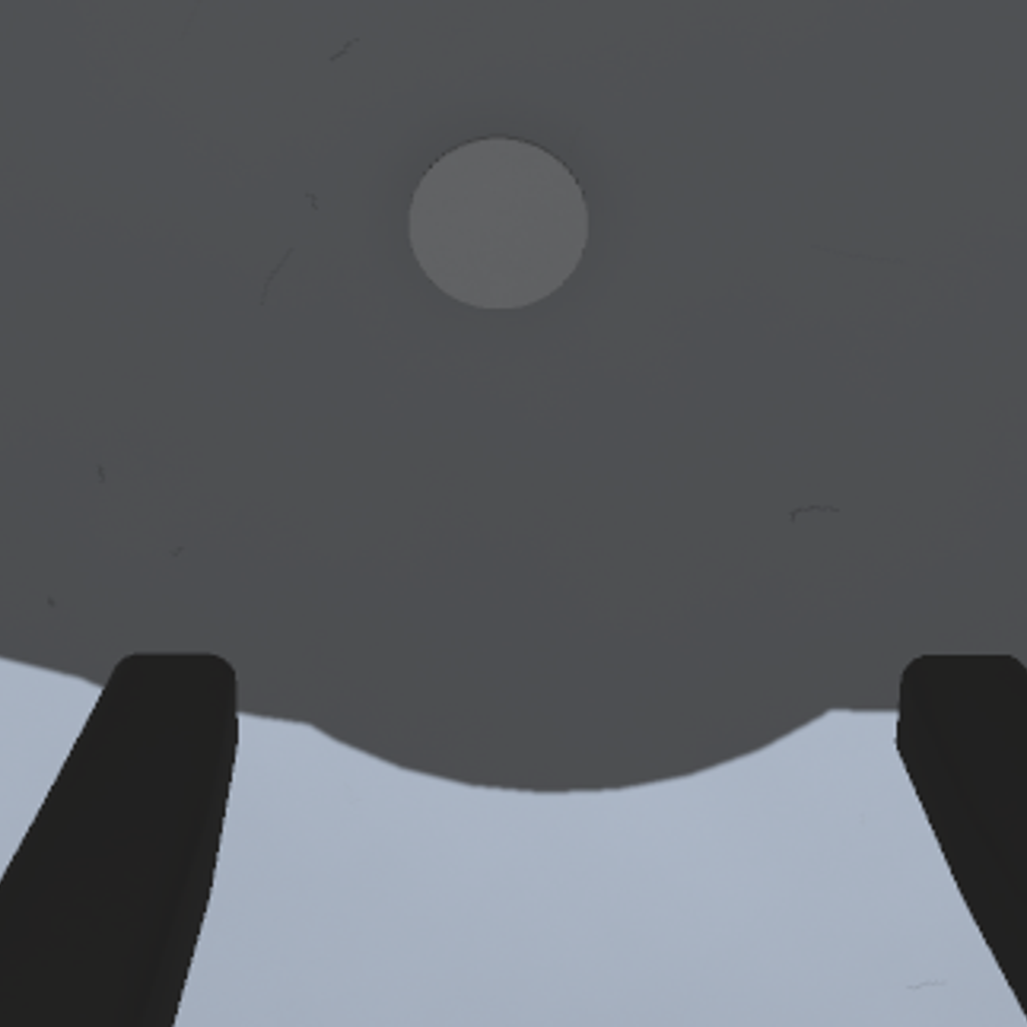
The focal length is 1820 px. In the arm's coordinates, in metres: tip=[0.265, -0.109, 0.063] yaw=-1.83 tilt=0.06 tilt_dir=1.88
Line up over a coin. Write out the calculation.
Coin: pixel (497, 224)
Spot straight below the gripper: (551, 217)
Error right in the picture: about -0.007 m
Error up in the picture: about -0.001 m
Picture right, in the arm's axes = (cos(yaw), sin(yaw)) = (cos(-1.83), sin(-1.83)) = (-0.256, -0.967)
Picture up, in the arm's axes = (-sin(yaw), cos(yaw)) = (0.967, -0.256)
Move = error right * picture right + error up * picture up = -0.007 * (-0.256, -0.967) + (-0.001) * (0.967, -0.256) = (0.001, 0.007) m
Goal = tip + move = (0.265, -0.109) + (0.001, 0.007) = (0.266, -0.102) m
Distance to move = sqrt(0.001^2 + 0.007^2) = 0.007 m
Lined up to begin with (within 0.02 m)? 0.007 < 0.02, so yes
